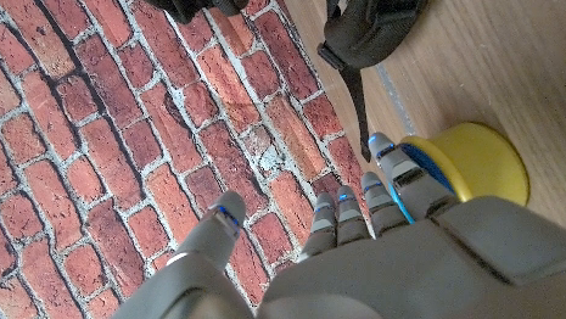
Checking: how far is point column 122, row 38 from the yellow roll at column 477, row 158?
~68.6 centimeters.

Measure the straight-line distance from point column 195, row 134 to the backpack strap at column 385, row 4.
~48.8 centimeters.

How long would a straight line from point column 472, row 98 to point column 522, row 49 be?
~4.7 centimeters.

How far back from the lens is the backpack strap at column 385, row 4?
~16.0 centimeters.

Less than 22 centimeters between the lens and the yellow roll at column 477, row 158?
Yes.

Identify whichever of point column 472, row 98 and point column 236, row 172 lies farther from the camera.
Point column 236, row 172.

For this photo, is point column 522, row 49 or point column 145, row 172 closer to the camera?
Point column 522, row 49.

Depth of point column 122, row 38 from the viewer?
~61.9 centimeters.

